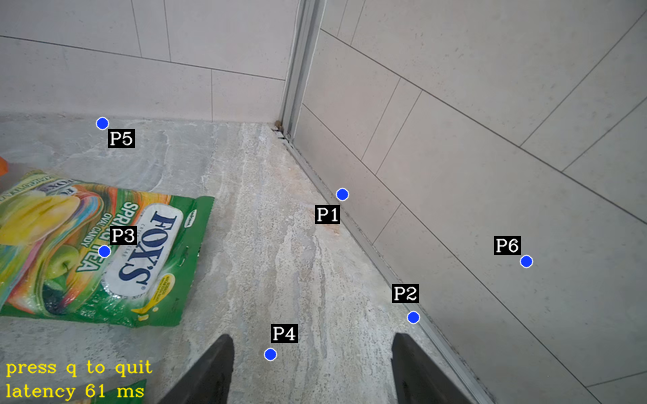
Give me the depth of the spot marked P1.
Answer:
0.406 m
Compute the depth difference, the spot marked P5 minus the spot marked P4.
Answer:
0.133 m
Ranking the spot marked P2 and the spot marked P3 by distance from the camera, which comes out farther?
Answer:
The spot marked P2
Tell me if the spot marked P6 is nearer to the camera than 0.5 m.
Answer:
Yes
